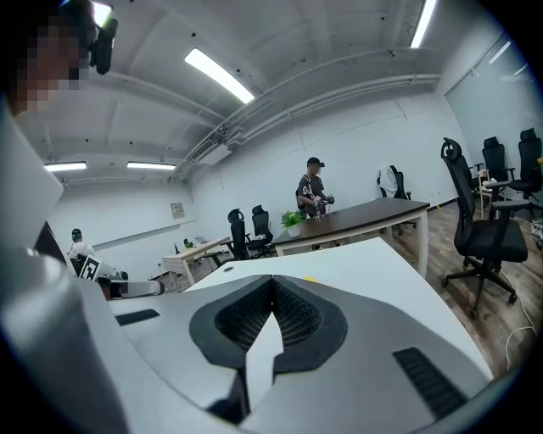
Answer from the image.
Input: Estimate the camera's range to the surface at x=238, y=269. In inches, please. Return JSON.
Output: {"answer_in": 26.4}
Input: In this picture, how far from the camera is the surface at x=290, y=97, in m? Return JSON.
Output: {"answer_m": 2.427}
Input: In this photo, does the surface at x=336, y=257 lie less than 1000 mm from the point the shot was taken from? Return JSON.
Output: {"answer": true}
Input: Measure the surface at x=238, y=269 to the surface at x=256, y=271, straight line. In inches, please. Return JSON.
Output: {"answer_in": 5.3}
